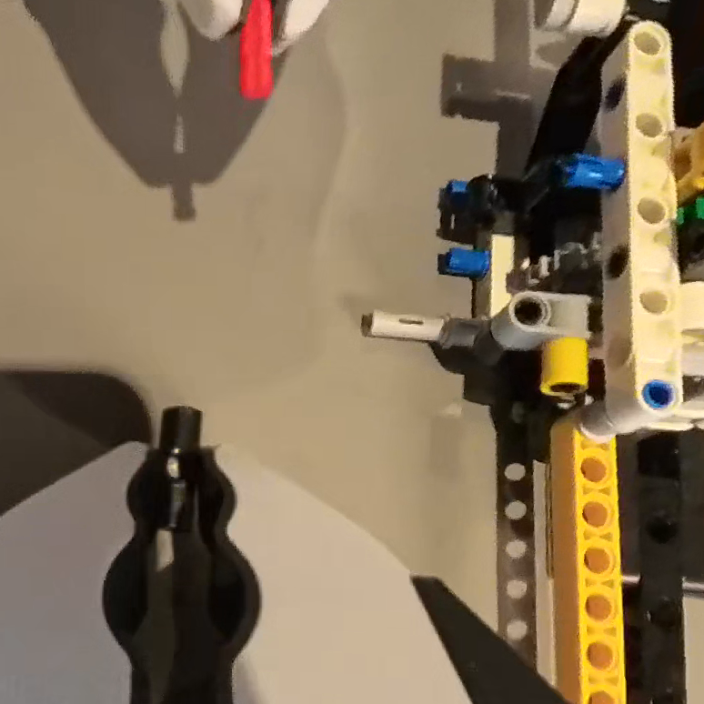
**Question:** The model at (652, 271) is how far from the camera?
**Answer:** Maybe 13.8 centimetres.

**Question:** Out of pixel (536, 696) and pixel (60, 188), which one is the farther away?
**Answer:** I'd go with pixel (60, 188).

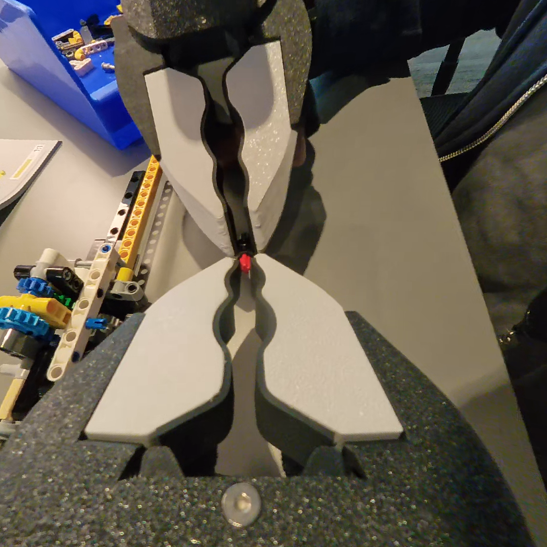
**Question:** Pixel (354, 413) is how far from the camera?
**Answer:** Maybe 6.8 centimetres.

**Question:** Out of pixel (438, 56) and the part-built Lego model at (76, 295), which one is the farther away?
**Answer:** I'd go with pixel (438, 56).

